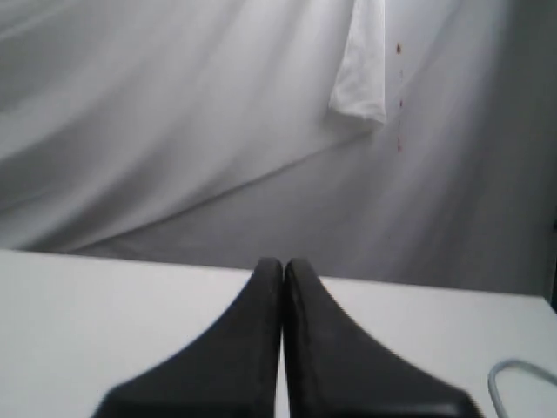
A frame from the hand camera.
Q: Tell me how far into the scene point <181, 98> sits, measured from the camera. I need it in centimetres. Leave out the unit.
A: 121.3
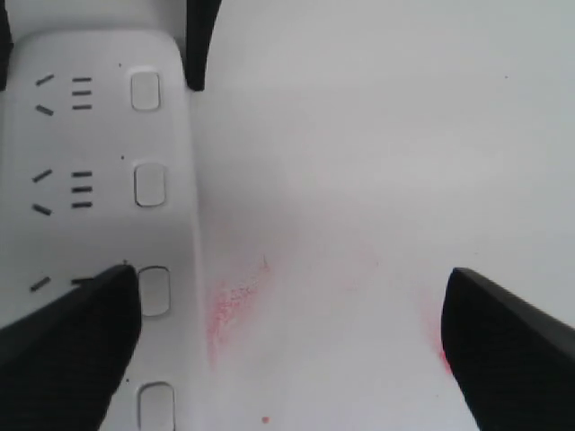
Q: Tell me how far into the scene point <145, 229> sits, measured from the camera. I need it in centimetres. Leave out the unit.
A: 17.1
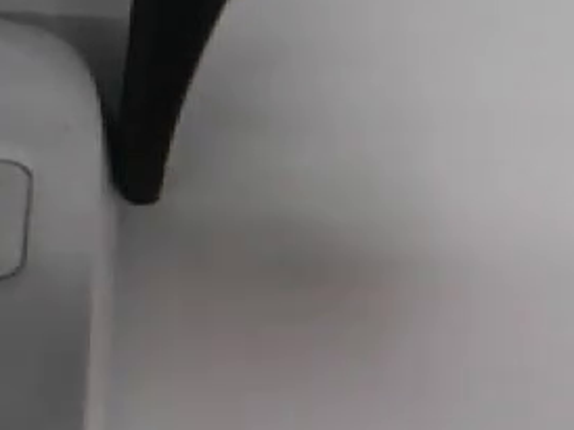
Q: Tell me how far into the scene point <84, 347> sits, measured from the camera. I need it in centimetres. Leave out the unit.
A: 15.1
